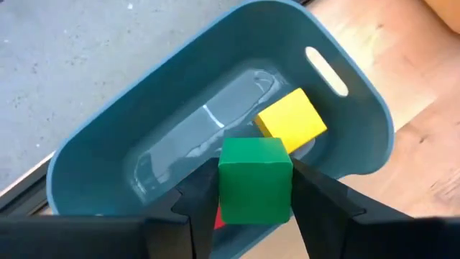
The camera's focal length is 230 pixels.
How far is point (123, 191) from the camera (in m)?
0.15
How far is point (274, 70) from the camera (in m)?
0.16
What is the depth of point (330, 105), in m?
0.14
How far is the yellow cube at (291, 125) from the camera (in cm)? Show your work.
Actual span ≈ 2.9 cm
Edges: (276, 102), (304, 144)
Span in pixels = √((304 - 276)² + (144 - 102)²) = 50 px
Distance = focal length × actual span / span in pixels = 230 × 2.9 / 50 = 13.3 cm
